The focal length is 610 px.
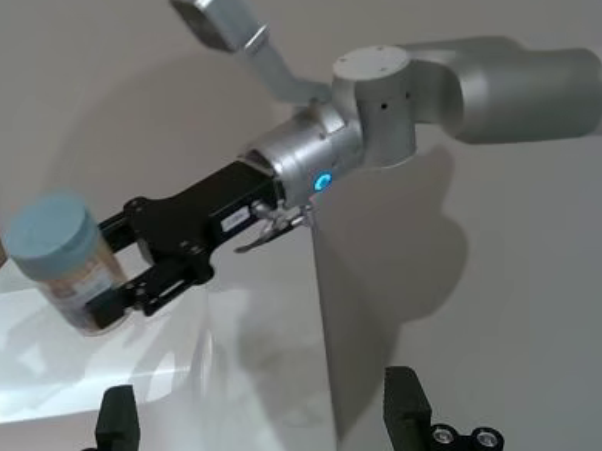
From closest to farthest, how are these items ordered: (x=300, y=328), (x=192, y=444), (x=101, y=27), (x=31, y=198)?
(x=192, y=444)
(x=300, y=328)
(x=101, y=27)
(x=31, y=198)

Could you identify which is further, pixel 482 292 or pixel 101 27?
pixel 482 292

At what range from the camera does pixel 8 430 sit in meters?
0.415

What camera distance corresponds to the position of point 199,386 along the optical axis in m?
0.484

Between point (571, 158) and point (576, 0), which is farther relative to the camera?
point (571, 158)

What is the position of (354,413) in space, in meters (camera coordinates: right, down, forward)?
(0.088, 0.319, 1.066)

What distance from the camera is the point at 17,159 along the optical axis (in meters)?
0.847

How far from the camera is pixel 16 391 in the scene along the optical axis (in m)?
0.611

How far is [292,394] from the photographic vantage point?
579 mm

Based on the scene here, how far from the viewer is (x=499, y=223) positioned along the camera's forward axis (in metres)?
0.918

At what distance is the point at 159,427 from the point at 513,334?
722 millimetres

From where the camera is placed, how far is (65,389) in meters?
0.613

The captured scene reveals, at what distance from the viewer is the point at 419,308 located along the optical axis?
0.978 m

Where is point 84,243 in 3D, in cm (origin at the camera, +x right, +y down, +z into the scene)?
(-12.2, 1.0, 33.3)

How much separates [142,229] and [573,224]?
73.4cm

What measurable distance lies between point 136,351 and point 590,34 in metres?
0.690

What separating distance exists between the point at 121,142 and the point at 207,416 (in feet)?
1.535

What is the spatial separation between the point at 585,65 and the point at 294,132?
191 mm

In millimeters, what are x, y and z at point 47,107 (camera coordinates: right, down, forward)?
(-356, -165, 814)

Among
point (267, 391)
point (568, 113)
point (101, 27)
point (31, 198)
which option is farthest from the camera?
point (31, 198)

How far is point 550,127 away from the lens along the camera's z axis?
41.5 centimetres

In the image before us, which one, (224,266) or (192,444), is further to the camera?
(224,266)
